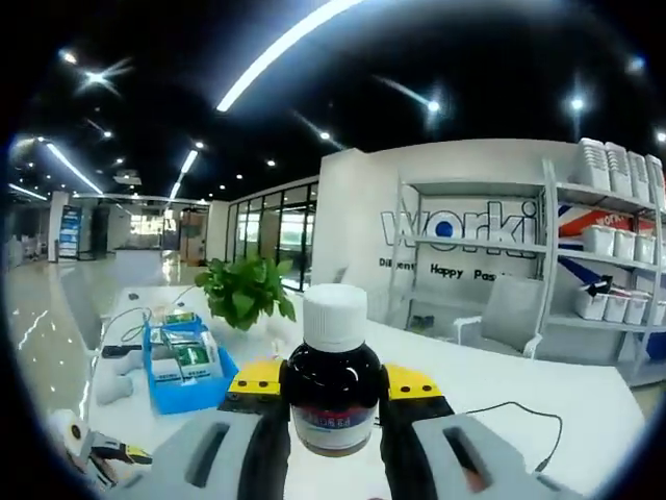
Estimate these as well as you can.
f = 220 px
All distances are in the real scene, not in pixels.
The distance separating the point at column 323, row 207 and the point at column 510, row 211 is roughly 2.64 m.
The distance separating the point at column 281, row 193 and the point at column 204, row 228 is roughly 2.79 m.
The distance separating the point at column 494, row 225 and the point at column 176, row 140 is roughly 4.83 m.
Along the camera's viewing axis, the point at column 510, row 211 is 1.79 m out.
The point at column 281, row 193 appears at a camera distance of 5.06 m.
